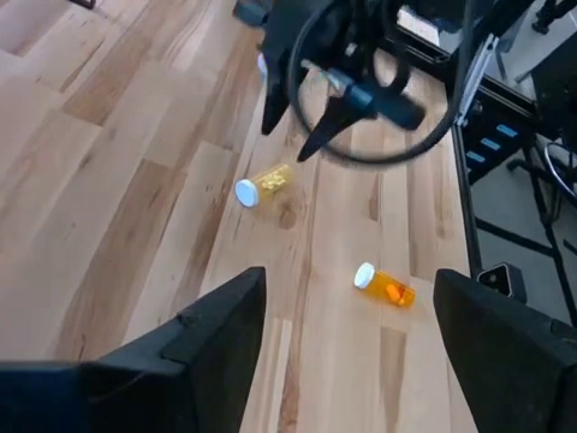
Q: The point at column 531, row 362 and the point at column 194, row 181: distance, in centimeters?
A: I get 36.2 cm.
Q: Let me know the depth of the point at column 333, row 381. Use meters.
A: The depth is 0.342 m.
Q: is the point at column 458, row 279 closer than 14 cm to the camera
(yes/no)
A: yes
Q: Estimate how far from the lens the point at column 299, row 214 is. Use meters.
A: 0.422 m.
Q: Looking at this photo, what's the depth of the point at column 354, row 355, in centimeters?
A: 36.1 cm from the camera.
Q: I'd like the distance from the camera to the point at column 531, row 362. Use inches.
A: The point at column 531, row 362 sits about 2.5 in away.
